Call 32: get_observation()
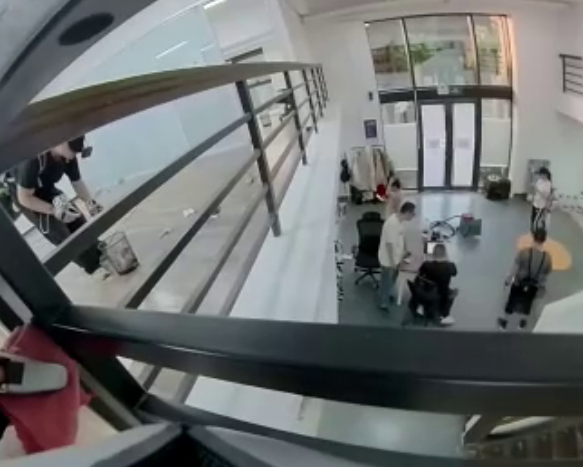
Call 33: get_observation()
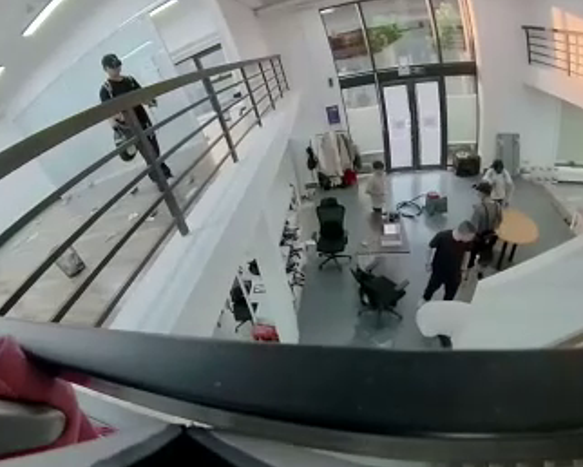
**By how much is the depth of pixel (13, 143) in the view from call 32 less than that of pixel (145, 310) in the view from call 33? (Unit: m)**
0.85

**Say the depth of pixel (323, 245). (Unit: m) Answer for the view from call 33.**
5.08

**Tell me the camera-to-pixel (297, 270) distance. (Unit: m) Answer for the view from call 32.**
1.30

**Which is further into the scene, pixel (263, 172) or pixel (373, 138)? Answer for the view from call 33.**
pixel (373, 138)

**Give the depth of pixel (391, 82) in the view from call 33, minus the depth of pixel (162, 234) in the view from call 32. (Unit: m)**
4.70

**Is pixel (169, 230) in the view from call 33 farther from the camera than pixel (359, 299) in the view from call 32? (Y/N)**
N

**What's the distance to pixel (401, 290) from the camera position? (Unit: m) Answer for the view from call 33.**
4.01

